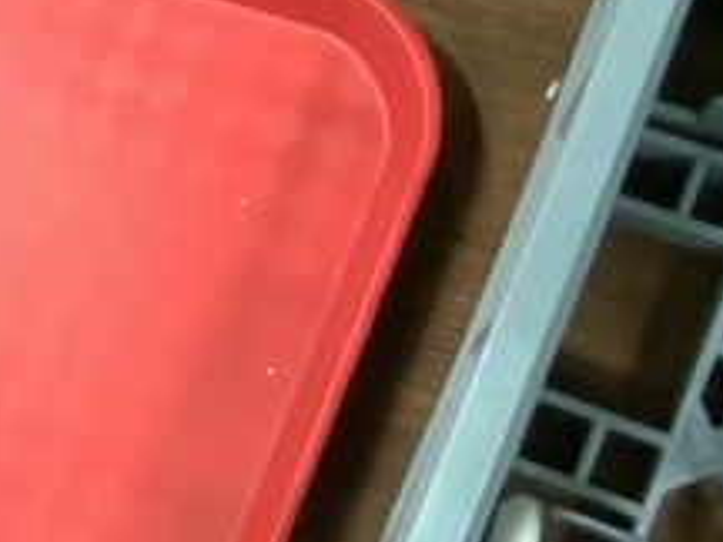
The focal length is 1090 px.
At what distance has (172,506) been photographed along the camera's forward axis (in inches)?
11.69

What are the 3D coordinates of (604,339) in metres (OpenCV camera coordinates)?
(0.062, 0.018, 0.298)

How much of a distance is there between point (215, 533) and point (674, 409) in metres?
0.124

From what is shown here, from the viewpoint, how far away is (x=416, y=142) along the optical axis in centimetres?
30.1

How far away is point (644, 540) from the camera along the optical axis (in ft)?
0.891

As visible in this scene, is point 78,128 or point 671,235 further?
point 78,128

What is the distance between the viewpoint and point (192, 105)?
31.9 cm

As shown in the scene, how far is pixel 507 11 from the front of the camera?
32.0 centimetres

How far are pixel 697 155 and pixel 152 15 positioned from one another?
0.518 ft

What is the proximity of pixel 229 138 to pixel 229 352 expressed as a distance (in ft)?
0.206

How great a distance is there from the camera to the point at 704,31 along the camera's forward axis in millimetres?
308

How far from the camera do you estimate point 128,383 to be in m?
0.305

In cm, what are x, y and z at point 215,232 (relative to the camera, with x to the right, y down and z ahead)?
(-4.3, -1.1, 31.1)

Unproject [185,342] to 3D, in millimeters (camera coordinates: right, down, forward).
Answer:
(-51, 21, 306)

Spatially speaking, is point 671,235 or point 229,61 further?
point 229,61

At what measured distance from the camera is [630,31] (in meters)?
0.209

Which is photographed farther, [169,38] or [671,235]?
[169,38]

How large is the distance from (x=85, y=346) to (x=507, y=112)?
0.447 feet

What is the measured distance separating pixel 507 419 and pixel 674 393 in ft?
0.362

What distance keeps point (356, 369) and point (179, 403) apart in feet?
0.166

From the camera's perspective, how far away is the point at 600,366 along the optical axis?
29.7cm
